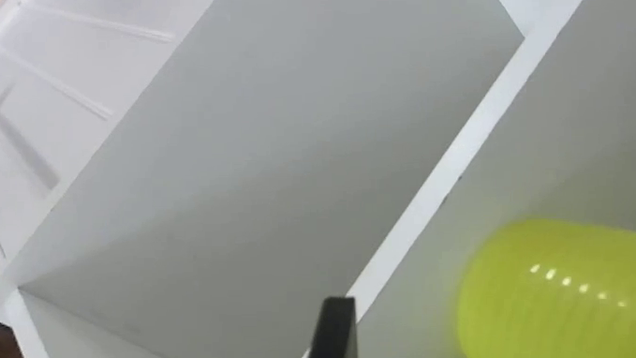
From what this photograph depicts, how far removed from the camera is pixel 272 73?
46.3 cm

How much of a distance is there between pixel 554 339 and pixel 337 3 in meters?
0.34

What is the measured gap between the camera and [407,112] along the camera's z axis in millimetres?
518

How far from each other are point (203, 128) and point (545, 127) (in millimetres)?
270

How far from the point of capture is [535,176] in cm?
22.3

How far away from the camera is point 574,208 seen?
0.775ft

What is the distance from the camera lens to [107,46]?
59.9 cm

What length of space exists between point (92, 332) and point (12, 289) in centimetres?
4.9

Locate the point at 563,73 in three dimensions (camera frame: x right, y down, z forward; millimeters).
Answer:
(80, -35, 219)

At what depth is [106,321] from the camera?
17.50 inches

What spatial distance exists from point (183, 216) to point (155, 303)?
0.06m

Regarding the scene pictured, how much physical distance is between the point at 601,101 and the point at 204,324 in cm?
32.7

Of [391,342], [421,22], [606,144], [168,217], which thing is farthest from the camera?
[421,22]

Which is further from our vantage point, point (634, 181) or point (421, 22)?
point (421, 22)

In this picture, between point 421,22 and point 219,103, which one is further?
point 421,22

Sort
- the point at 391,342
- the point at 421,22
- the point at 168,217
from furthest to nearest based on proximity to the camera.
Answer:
1. the point at 421,22
2. the point at 168,217
3. the point at 391,342

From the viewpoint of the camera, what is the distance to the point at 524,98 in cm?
21.4

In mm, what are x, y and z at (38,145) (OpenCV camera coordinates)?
(-211, -23, 566)

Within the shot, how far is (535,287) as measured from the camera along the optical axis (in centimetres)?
19.3

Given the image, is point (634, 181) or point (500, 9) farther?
point (500, 9)

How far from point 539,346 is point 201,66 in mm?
309

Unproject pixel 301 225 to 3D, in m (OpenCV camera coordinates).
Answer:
(-0.011, 0.033, 0.495)

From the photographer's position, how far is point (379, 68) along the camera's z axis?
1.639ft
